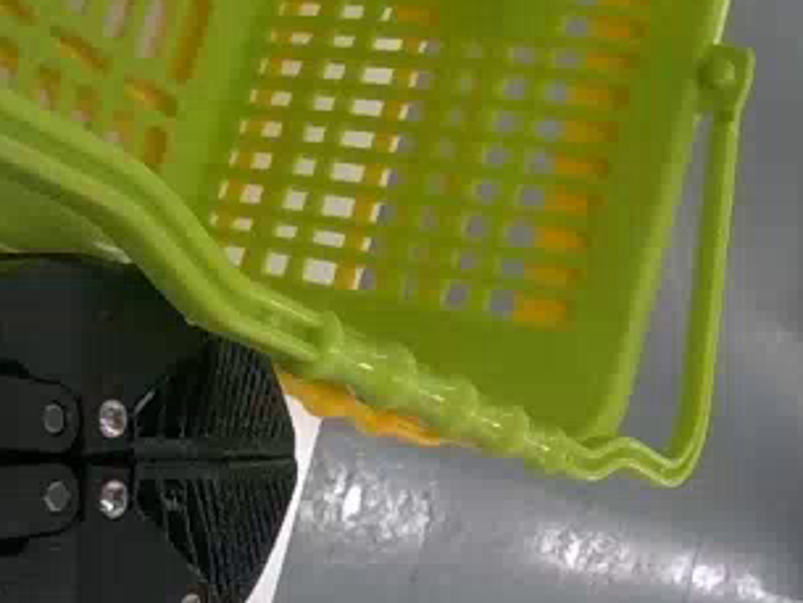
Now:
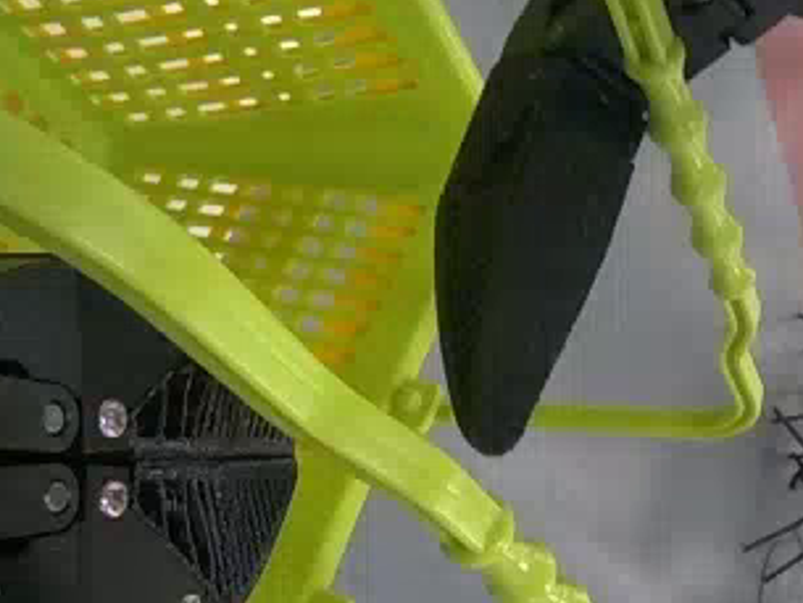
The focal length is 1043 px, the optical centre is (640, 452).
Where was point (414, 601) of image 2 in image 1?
hidden
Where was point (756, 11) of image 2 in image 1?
out of view
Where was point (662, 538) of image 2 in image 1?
out of view
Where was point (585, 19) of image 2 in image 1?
out of view
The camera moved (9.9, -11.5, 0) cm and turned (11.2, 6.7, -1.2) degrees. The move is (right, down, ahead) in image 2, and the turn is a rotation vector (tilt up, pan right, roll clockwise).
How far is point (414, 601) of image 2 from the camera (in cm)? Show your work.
Same point in image 1: hidden, so can't triangulate
Depth by eye ≈ 212.9 cm
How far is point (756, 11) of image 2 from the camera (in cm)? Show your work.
Same point in image 1: out of view, so can't triangulate
Depth by eye ≈ 20.3 cm
